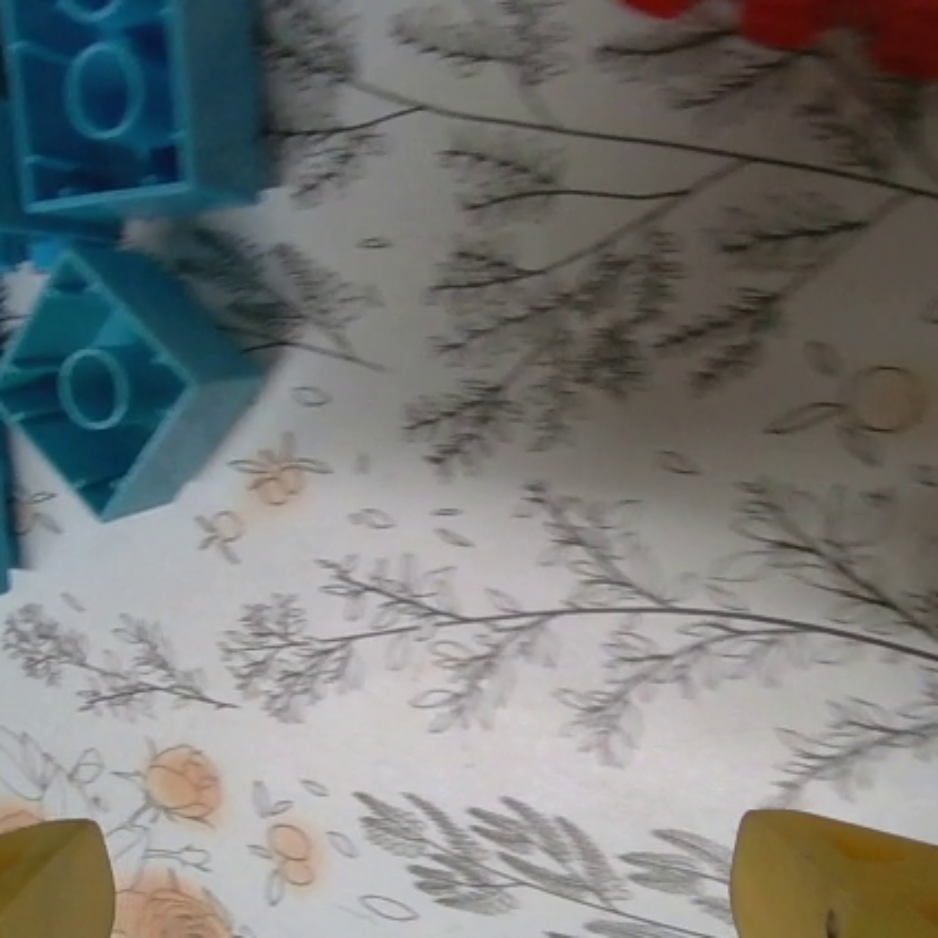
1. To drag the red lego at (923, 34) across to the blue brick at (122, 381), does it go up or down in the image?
Down.
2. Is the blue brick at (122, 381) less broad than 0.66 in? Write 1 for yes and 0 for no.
0
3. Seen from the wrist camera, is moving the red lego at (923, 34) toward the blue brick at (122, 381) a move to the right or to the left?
Left.
